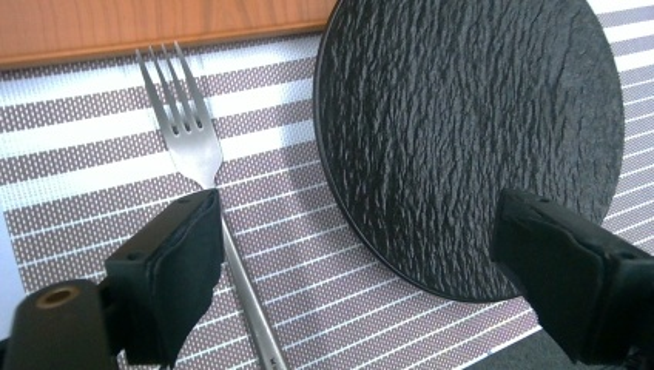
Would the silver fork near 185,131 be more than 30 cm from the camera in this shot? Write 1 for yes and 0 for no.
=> 0
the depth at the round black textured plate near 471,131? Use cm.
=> Somewhere near 20.1 cm.
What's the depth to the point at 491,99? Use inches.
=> About 8.1 in from the camera.
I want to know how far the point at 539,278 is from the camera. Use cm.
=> Depth: 7.9 cm.
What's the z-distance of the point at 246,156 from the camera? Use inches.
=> Estimated at 6.9 in.
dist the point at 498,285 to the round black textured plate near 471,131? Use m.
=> They're about 0.092 m apart.
